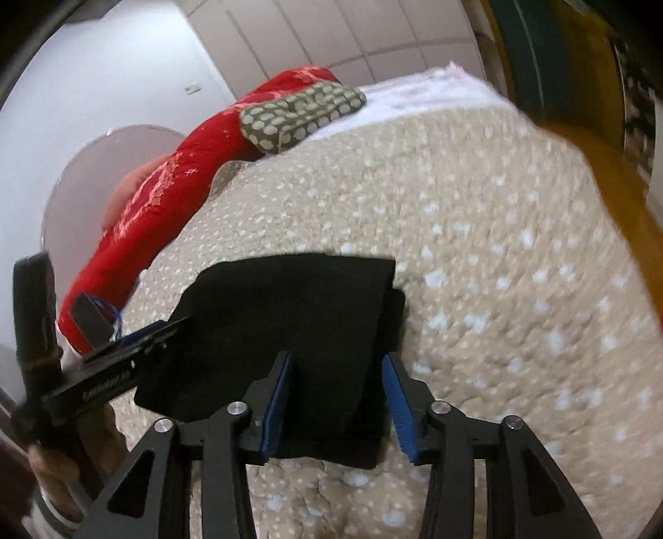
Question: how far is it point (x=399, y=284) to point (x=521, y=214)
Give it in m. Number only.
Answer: 0.140

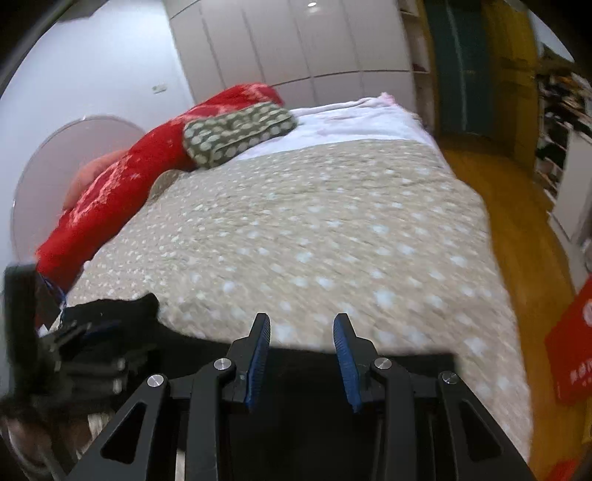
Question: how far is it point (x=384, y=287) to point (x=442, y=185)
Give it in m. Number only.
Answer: 0.221

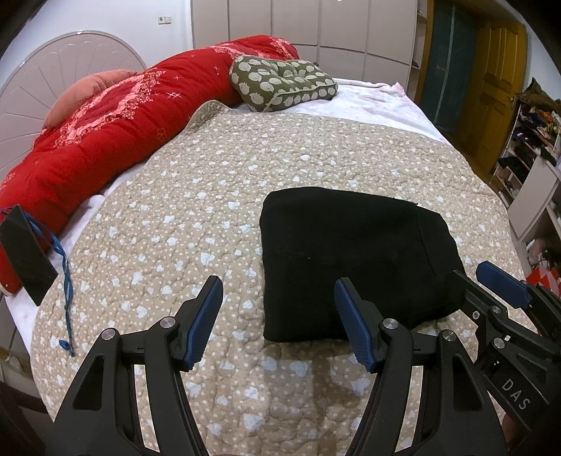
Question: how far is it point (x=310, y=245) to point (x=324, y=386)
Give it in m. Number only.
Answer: 0.124

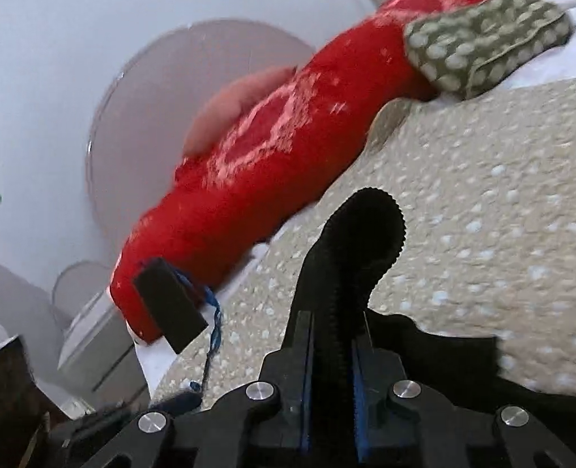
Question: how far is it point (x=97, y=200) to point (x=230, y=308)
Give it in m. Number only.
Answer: 1.115

